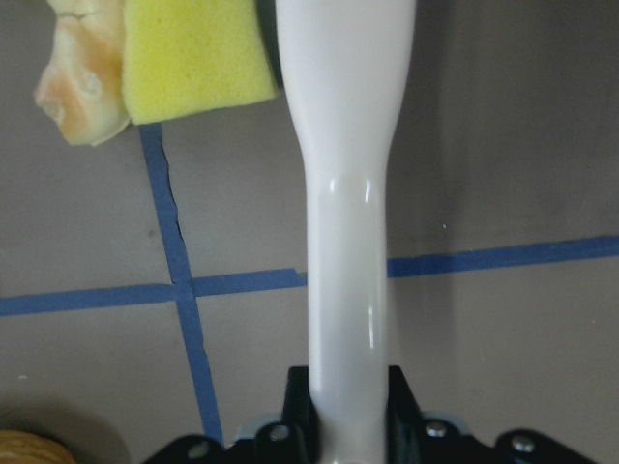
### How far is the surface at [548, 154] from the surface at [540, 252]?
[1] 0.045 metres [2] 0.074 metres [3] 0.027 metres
[1] 0.045 metres

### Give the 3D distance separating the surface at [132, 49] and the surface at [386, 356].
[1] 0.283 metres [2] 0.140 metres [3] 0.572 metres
[2] 0.140 metres

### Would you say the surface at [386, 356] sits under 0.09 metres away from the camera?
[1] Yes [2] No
[2] No

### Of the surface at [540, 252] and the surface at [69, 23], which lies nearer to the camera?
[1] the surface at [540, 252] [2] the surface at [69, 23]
[2] the surface at [69, 23]

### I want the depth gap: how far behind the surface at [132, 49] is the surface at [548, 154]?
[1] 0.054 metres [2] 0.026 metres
[2] 0.026 metres

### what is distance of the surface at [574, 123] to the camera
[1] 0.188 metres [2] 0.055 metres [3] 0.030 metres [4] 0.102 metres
[1] 0.188 metres

